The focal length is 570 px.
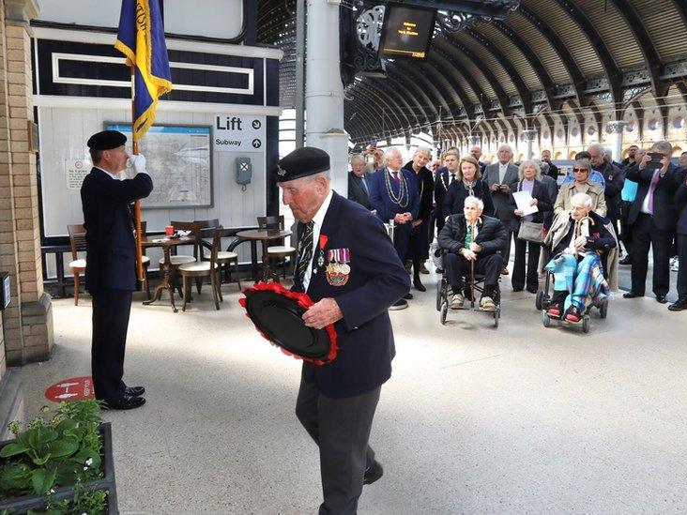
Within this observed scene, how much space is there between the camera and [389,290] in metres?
1.97

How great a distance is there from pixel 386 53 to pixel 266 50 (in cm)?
158

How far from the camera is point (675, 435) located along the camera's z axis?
337cm

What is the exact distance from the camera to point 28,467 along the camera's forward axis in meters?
2.07

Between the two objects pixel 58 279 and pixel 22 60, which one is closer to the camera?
pixel 22 60

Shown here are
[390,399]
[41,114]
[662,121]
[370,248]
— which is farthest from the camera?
[662,121]

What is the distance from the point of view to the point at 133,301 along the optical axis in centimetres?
634

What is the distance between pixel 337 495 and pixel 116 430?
1.71 meters

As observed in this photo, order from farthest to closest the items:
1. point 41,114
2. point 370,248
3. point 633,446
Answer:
point 41,114
point 633,446
point 370,248

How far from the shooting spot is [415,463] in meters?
2.96

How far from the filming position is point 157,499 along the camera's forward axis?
254 centimetres

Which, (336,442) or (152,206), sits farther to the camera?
(152,206)

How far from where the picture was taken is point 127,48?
152 inches

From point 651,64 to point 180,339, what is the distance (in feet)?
58.7

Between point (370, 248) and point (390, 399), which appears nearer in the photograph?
point (370, 248)

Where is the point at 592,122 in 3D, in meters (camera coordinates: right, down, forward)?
(9.05, -4.93, 21.57)

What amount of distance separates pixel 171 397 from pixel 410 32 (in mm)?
5544

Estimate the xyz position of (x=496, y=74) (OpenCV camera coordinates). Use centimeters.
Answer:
(614, -741, 2370)

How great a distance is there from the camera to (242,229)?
25.3 ft

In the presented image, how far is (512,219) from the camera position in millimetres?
7100

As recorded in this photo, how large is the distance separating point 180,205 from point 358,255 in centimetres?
566

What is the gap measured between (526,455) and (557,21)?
63.3 feet

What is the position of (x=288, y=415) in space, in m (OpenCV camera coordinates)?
(-0.34, 0.96, 3.49)
